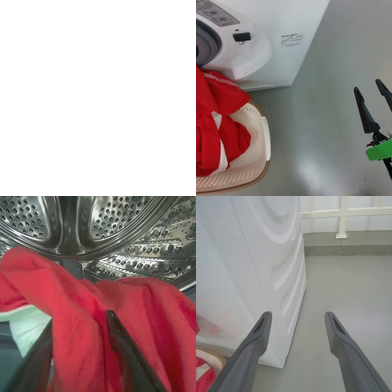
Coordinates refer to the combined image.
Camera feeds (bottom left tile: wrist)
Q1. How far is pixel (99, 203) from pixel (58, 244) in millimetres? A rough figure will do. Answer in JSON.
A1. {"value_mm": 149}

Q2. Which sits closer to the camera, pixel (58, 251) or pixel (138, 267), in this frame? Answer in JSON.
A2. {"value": "pixel (138, 267)"}

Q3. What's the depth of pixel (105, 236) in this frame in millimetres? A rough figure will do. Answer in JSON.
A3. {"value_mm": 376}

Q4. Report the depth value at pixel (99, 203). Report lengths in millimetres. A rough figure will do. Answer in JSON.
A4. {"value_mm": 326}

